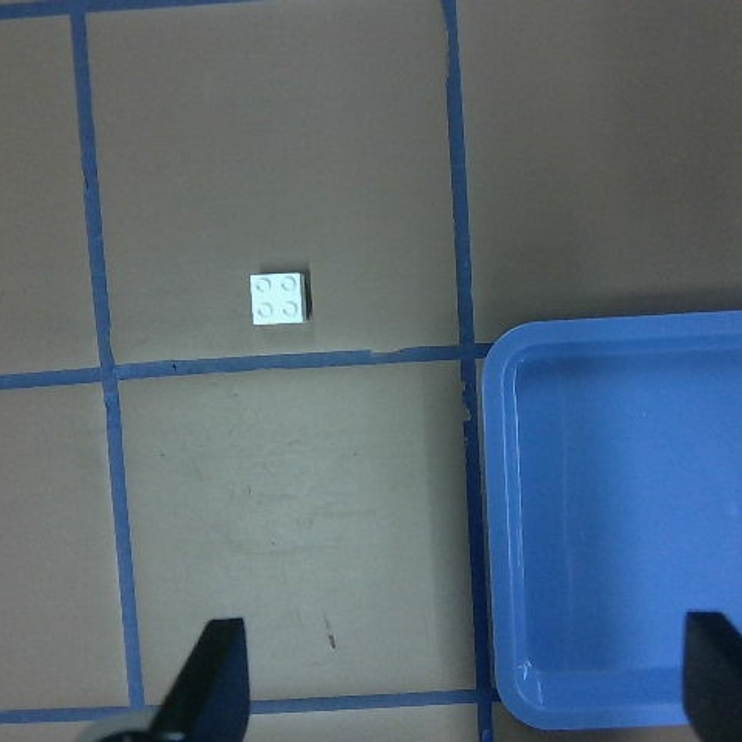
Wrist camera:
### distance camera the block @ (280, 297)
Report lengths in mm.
~475 mm

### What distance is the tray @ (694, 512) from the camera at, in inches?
~19.0 in

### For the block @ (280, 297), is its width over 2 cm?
yes

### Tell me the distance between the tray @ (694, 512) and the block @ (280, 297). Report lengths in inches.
~12.3 in

